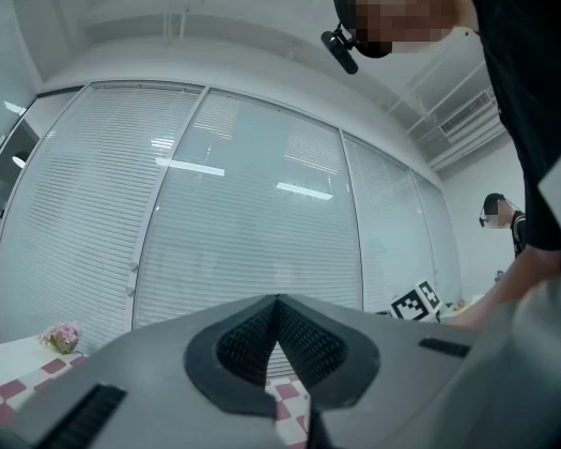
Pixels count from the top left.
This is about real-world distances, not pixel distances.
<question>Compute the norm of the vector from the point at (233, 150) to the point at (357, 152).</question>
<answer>995mm.</answer>
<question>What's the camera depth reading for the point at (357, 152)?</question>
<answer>1188mm.</answer>
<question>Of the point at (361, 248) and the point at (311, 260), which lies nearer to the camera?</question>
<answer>The point at (311, 260).</answer>
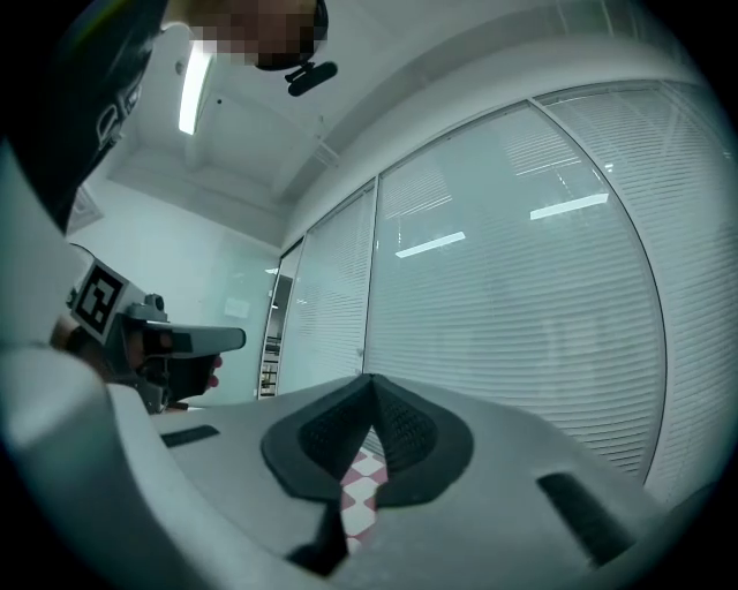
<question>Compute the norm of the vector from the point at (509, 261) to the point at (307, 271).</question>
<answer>1467mm.</answer>
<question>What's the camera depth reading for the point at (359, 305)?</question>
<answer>903mm.</answer>
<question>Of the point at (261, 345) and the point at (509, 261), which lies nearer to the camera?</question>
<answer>The point at (509, 261).</answer>
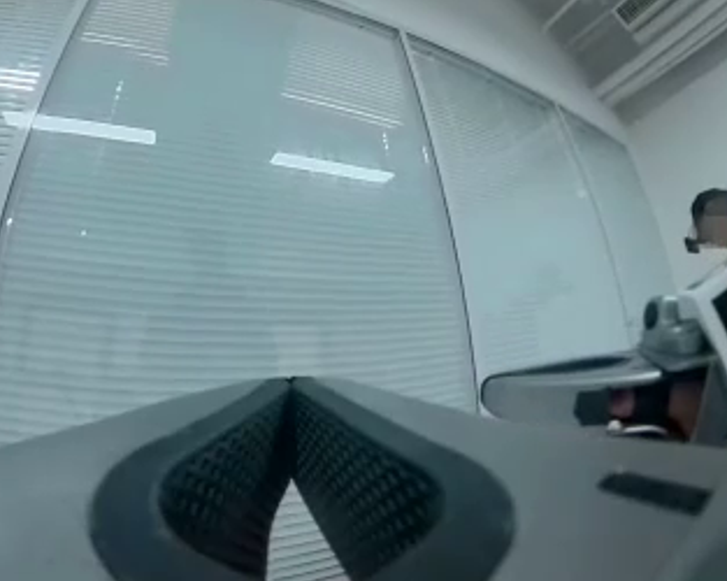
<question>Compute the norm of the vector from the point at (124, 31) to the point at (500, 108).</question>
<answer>1429mm.</answer>
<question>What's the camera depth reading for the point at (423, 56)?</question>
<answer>1162mm.</answer>
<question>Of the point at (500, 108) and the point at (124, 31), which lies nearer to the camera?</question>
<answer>The point at (124, 31).</answer>
